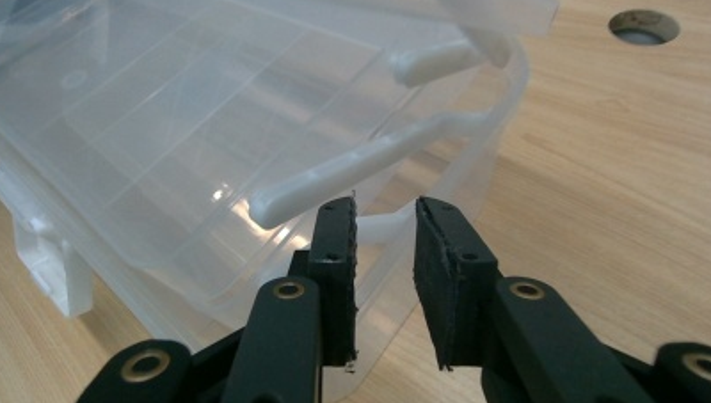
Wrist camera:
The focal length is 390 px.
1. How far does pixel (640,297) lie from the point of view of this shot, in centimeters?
20
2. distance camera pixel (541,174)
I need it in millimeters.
253
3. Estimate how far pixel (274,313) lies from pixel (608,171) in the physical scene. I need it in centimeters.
26
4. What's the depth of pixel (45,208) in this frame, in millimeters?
166
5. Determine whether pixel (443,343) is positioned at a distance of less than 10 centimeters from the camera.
Yes
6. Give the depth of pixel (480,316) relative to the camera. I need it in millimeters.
75
